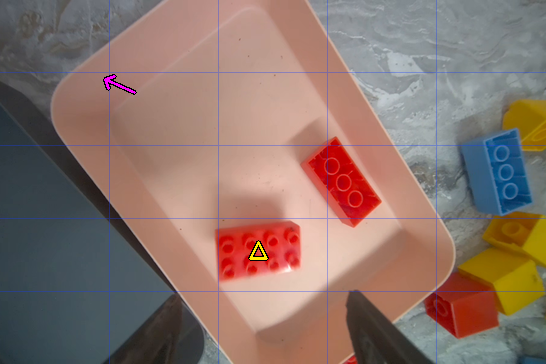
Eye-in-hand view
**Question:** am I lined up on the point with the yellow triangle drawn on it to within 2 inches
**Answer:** yes

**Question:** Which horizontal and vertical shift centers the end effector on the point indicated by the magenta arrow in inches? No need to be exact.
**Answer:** left 4 inches, up 3 inches

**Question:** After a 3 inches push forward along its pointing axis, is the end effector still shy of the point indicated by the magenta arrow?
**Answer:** yes

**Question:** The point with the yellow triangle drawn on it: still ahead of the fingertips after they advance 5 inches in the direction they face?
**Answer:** no

